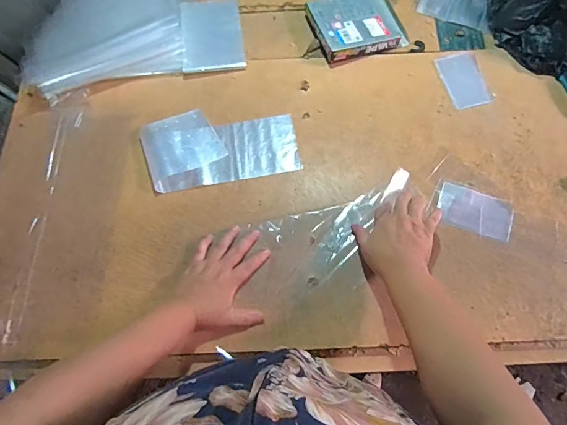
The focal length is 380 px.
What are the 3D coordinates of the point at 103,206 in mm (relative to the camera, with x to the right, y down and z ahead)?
(-284, -9, 622)

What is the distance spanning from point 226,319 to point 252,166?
0.247m

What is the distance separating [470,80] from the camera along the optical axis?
0.644m

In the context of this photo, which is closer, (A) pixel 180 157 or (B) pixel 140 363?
(B) pixel 140 363

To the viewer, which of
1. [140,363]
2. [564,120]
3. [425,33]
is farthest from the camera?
[425,33]

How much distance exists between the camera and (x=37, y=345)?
53.5 centimetres

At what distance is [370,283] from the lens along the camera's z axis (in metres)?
0.533

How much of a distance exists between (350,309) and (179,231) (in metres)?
0.286

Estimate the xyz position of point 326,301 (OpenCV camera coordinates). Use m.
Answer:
(0.063, 0.127, 0.536)

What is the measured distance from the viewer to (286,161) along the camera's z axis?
62.4cm

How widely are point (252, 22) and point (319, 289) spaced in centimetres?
53.7

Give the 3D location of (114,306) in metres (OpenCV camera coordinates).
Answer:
(-0.238, 0.133, 0.557)

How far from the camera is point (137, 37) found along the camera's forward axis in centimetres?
69.1

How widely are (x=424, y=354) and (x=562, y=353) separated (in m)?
0.250

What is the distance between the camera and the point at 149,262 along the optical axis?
0.585m

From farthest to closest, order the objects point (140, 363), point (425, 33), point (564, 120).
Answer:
point (425, 33) → point (564, 120) → point (140, 363)

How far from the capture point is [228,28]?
29.28 inches

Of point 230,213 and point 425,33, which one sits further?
point 425,33

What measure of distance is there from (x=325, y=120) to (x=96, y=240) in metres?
0.413

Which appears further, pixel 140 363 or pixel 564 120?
pixel 564 120

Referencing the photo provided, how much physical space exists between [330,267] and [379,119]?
0.275 m

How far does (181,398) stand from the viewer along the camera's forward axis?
0.966 ft

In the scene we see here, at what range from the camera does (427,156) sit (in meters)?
0.601
